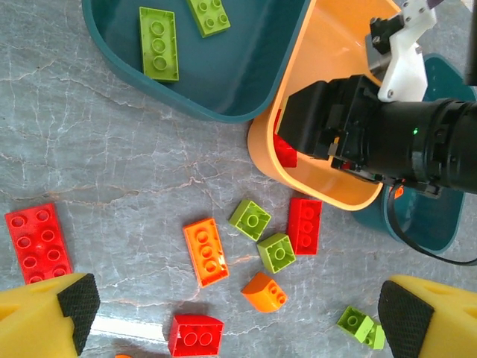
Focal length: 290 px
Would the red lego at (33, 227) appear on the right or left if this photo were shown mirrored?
Right
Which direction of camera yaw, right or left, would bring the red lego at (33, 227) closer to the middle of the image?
Left
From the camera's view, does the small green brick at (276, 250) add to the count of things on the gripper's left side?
No
